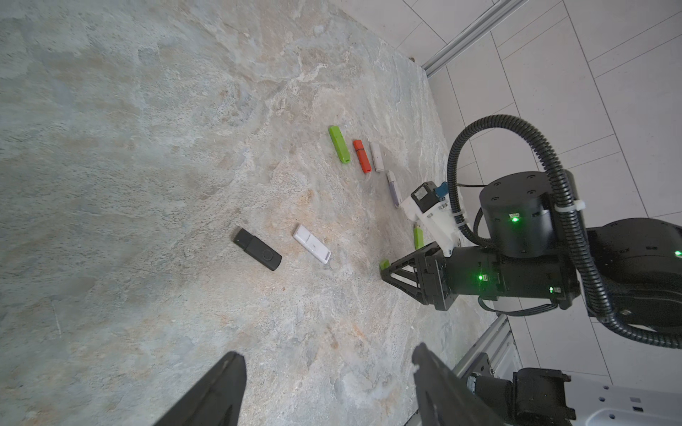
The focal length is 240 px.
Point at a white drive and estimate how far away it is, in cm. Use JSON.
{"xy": [304, 237], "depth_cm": 28.5}
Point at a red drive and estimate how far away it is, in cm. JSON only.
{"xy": [363, 158], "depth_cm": 39.8}
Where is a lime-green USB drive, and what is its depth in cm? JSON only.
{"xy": [337, 138], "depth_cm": 36.6}
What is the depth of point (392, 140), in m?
0.488
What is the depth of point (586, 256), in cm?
20.6
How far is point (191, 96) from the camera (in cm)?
24.3
